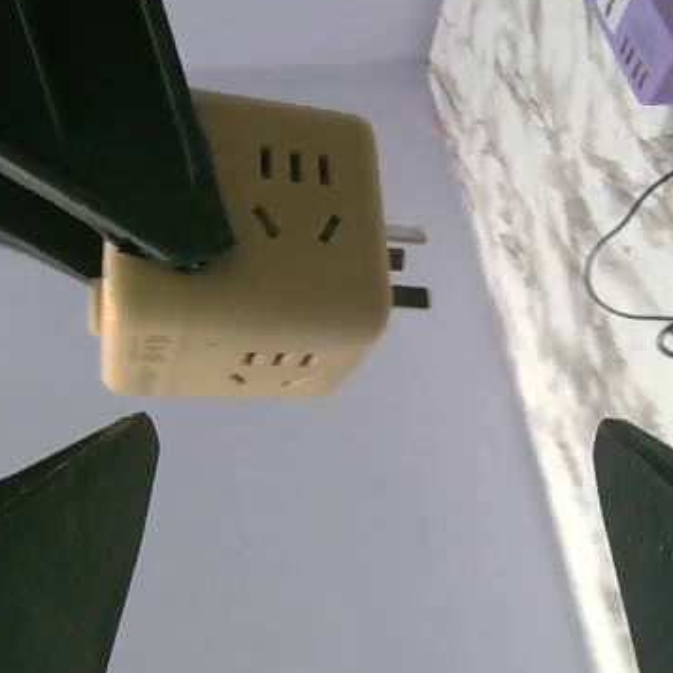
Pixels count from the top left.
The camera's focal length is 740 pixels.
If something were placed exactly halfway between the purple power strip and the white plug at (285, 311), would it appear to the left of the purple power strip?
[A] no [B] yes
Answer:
B
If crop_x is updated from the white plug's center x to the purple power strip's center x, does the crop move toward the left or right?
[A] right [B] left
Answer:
A
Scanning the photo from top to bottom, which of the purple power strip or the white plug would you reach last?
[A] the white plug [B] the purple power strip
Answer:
A
